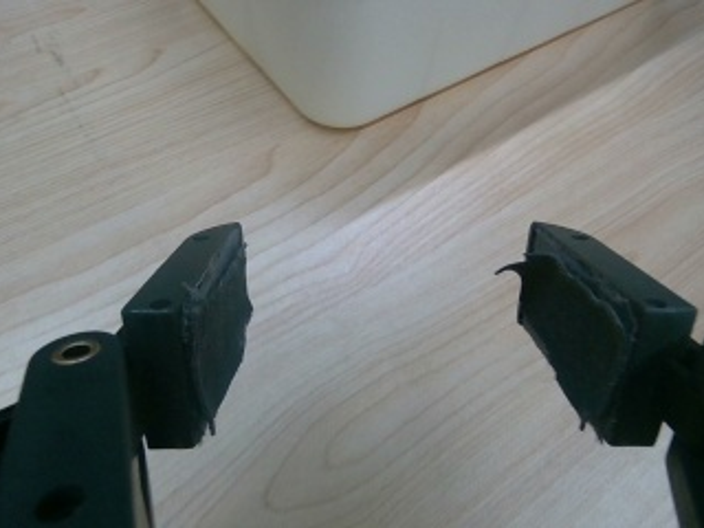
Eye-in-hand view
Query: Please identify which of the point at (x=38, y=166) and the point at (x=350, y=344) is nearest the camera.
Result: the point at (x=350, y=344)
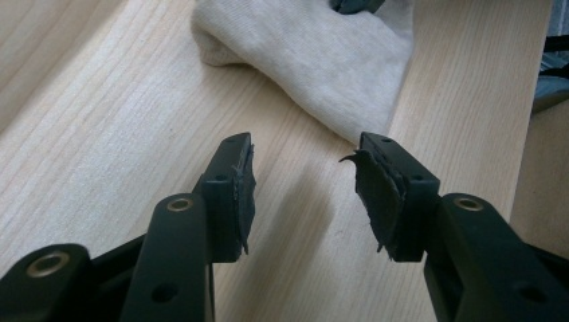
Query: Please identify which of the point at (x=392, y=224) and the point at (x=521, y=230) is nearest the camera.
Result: the point at (x=392, y=224)
